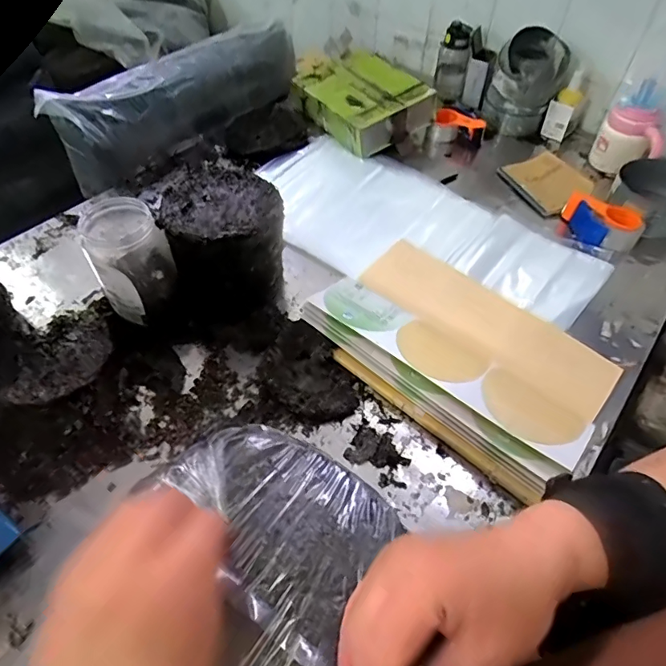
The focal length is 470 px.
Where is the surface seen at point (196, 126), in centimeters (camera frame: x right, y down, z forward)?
(-37.3, -56.6, 128.7)

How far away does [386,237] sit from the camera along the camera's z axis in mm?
1145

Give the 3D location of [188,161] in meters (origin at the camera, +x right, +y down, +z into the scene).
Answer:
(-0.380, -0.450, 1.234)

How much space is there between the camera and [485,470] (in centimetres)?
71.1

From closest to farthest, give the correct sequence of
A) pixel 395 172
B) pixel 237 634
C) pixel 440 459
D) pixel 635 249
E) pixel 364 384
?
1. pixel 237 634
2. pixel 440 459
3. pixel 364 384
4. pixel 635 249
5. pixel 395 172

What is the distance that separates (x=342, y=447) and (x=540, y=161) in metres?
0.93

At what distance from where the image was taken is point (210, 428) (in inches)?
29.60

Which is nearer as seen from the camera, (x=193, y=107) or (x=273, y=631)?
(x=273, y=631)

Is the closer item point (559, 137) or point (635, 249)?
point (635, 249)

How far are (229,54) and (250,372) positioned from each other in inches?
34.73

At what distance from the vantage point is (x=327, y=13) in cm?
163.3

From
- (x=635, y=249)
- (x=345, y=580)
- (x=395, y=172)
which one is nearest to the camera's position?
(x=345, y=580)

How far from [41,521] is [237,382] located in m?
0.34

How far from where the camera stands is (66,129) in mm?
1066

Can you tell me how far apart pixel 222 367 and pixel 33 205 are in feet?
4.34

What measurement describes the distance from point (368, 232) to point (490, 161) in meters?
0.41

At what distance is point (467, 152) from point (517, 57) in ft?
0.83

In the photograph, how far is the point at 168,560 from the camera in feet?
0.70

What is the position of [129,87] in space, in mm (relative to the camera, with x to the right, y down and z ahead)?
(-481, -580, 1112)

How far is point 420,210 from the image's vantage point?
111.6cm

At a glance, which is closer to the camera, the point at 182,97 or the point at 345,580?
the point at 345,580

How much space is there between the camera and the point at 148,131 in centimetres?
113.4

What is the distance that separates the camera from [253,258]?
2.696 feet
